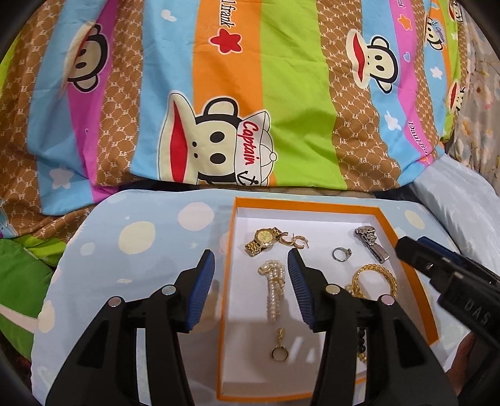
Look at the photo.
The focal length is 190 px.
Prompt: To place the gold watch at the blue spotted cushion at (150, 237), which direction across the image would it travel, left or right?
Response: Left

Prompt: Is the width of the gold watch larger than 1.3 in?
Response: No

